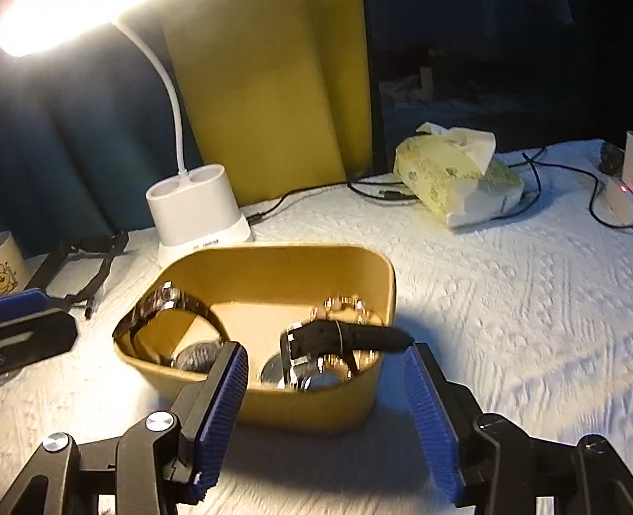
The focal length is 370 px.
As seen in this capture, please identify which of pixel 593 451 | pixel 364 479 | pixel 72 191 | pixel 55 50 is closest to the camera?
pixel 593 451

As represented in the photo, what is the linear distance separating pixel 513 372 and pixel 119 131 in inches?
17.95

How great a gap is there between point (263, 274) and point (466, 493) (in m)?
0.219

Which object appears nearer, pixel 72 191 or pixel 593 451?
pixel 593 451

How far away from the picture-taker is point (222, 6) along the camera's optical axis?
0.301 metres

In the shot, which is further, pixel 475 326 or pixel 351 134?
pixel 351 134

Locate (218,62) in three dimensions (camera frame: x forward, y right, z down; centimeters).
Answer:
(34.1, -10.5, -20.6)

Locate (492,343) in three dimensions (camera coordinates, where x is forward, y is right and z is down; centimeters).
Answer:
(21.1, 11.1, 5.5)

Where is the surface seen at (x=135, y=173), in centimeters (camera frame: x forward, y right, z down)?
(41.1, -22.6, -10.5)

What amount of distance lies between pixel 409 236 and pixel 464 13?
0.333 meters

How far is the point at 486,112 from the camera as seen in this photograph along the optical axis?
0.453 metres

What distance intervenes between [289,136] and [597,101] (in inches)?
20.93

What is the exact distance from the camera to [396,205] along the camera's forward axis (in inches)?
15.19

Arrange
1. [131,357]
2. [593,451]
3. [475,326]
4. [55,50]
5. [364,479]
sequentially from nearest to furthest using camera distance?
[593,451] < [364,479] < [131,357] < [475,326] < [55,50]

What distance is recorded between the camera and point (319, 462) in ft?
0.560

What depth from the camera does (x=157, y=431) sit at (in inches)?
2.84

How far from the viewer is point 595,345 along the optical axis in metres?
0.182

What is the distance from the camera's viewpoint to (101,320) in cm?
30.4

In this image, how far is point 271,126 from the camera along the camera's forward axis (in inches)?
15.54

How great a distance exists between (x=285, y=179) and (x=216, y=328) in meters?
0.263

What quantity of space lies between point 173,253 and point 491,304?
0.996ft

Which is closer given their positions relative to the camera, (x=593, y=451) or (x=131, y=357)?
(x=593, y=451)

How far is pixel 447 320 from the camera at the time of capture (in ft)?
0.776
